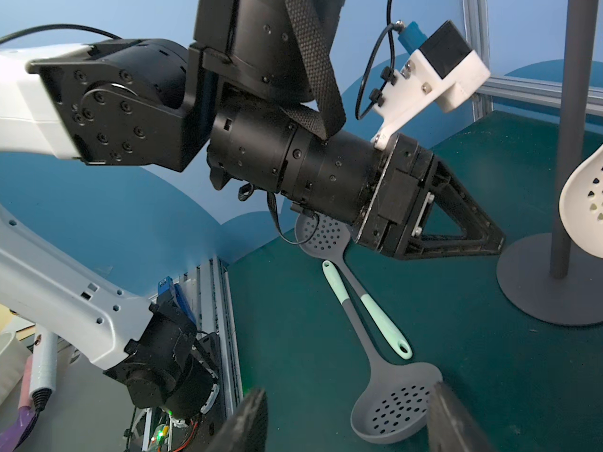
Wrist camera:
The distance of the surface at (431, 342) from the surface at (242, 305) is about 13 in.
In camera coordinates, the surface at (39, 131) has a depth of 8 in.
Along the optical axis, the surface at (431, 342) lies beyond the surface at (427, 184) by 8 in.
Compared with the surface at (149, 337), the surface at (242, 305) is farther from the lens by 8 in.
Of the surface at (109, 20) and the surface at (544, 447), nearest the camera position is the surface at (544, 447).
